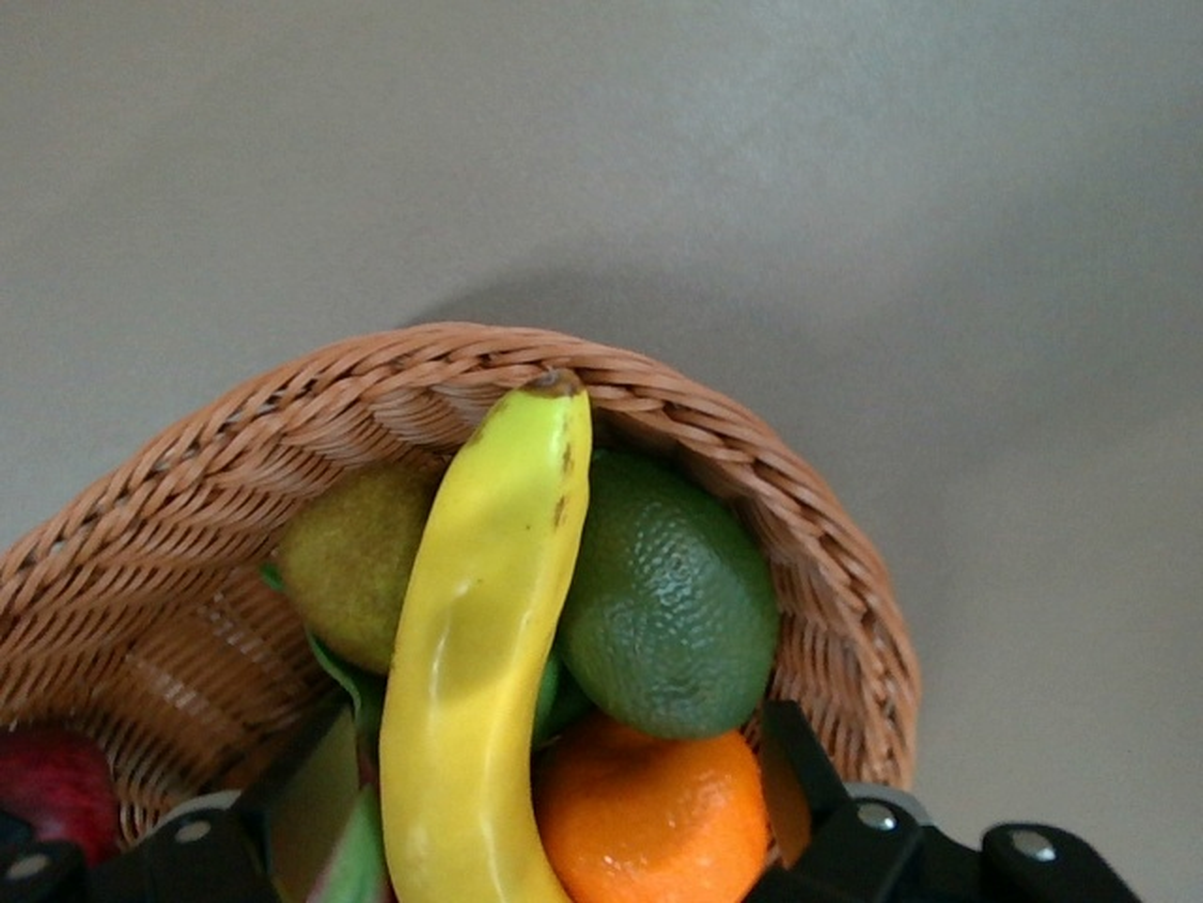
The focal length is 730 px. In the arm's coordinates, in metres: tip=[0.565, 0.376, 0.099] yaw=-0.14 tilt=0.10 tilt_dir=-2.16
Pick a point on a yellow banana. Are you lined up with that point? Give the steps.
Yellow banana: at (478, 659)
Where the gripper would land: (570, 648)
Offset right in the picture: about -0.019 m
Offset up in the picture: about 0.011 m
Picture right, in the arm's axes = (cos(yaw), sin(yaw)) = (cos(-0.14), sin(-0.14)) = (0.990, -0.140)
Picture up, in the arm's axes = (-sin(yaw), cos(yaw)) = (0.140, 0.990)
Move = offset right * picture right + offset up * picture up = -0.019 * (0.990, -0.140) + 0.011 * (0.140, 0.990) = (-0.017, 0.014) m
Target = tip + move = (0.565, 0.376) + (-0.017, 0.014) = (0.548, 0.390) m
Distance to move = sqrt((-0.017)^2 + 0.014^2) = 0.022 m
Lined up (within 0.02 m)? 0.022 >= 0.02, so no
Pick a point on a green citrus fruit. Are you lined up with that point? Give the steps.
Green citrus fruit: at (666, 593)
Where the gripper would land: (570, 648)
Offset right in the picture: about 0.026 m
Offset up in the picture: about 0.019 m
Picture right, in the arm's axes = (cos(yaw), sin(yaw)) = (cos(-0.14), sin(-0.14)) = (0.990, -0.140)
Picture up, in the arm's axes = (-sin(yaw), cos(yaw)) = (0.140, 0.990)
Move = offset right * picture right + offset up * picture up = 0.026 * (0.990, -0.140) + 0.019 * (0.140, 0.990) = (0.028, 0.015) m
Target = tip + move = (0.565, 0.376) + (0.028, 0.015) = (0.593, 0.391) m
Distance to move = sqrt(0.028^2 + 0.015^2) = 0.032 m
Lined up (within 0.02 m)? 0.032 >= 0.02, so no
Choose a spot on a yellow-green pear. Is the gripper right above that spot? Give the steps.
Yellow-green pear: at (359, 565)
Where the gripper would land: (570, 648)
Offset right in the picture: about -0.057 m
Offset up in the picture: about 0.023 m
Picture right, in the arm's axes = (cos(yaw), sin(yaw)) = (cos(-0.14), sin(-0.14)) = (0.990, -0.140)
Picture up, in the arm's axes = (-sin(yaw), cos(yaw)) = (0.140, 0.990)
Move = offset right * picture right + offset up * picture up = -0.057 * (0.990, -0.140) + 0.023 * (0.140, 0.990) = (-0.053, 0.031) m
Target = tip + move = (0.565, 0.376) + (-0.053, 0.031) = (0.512, 0.407) m
Distance to move = sqrt((-0.053)^2 + 0.031^2) = 0.061 m
Lined up (within 0.02 m)? 0.061 >= 0.02, so no
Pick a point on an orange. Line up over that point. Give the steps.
Orange: at (658, 817)
Where the gripper would land: (570, 648)
Offset right in the picture: about 0.024 m
Offset up in the picture: about -0.050 m
Picture right, in the arm's axes = (cos(yaw), sin(yaw)) = (cos(-0.14), sin(-0.14)) = (0.990, -0.140)
Picture up, in the arm's axes = (-sin(yaw), cos(yaw)) = (0.140, 0.990)
Move = offset right * picture right + offset up * picture up = 0.024 * (0.990, -0.140) + (-0.050) * (0.140, 0.990) = (0.017, -0.053) m
Target = tip + move = (0.565, 0.376) + (0.017, -0.053) = (0.582, 0.323) m
Distance to move = sqrt(0.017^2 + (-0.053)^2) = 0.056 m
Lined up to begin with (within 0.02 m)? 0.056 >= 0.02, so no
